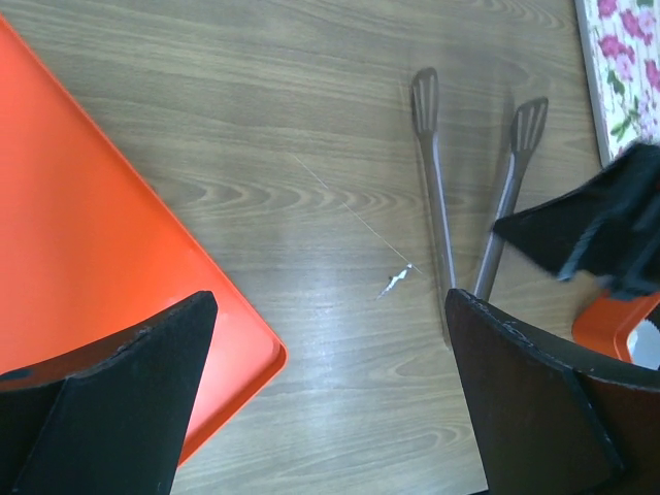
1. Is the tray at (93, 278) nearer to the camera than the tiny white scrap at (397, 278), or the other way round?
the tray
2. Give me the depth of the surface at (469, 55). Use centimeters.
40.5 cm
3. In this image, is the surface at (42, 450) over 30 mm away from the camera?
yes
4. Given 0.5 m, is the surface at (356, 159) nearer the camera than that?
yes
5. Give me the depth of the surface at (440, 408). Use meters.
0.403 m
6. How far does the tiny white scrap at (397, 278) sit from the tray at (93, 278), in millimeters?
249 mm
